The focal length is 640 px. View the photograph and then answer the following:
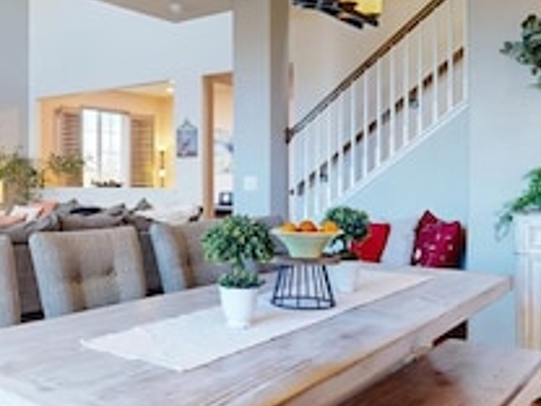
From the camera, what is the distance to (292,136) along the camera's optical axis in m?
5.43

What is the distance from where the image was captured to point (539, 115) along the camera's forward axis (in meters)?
3.95

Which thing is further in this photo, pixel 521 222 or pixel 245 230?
pixel 521 222

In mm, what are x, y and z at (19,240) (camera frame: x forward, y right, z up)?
(4360, -1845, -275)

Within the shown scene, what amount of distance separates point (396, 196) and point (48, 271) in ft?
10.6

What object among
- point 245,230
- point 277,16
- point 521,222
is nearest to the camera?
point 245,230

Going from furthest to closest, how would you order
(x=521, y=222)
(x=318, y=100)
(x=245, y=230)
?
1. (x=318, y=100)
2. (x=521, y=222)
3. (x=245, y=230)

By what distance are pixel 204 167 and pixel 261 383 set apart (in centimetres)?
790

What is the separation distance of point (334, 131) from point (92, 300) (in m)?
3.57

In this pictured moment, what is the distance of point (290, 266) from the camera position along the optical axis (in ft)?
7.56

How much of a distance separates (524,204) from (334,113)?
2072mm

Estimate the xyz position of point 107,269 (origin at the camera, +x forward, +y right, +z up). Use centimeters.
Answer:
(234, -63, -25)

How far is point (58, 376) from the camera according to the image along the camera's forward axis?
128 centimetres

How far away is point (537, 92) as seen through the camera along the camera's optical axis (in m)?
3.95

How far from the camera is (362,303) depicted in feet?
7.11

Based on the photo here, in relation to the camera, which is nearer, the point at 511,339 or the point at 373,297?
the point at 373,297

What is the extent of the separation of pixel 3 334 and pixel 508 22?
3.47 m

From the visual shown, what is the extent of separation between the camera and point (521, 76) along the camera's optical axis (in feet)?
13.1

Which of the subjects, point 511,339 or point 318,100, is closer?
point 511,339

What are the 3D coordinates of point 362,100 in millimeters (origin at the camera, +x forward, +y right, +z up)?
(5479, 692, 861)

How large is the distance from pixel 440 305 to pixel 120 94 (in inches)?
398

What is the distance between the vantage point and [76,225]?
4.69m

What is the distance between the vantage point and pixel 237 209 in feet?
16.8
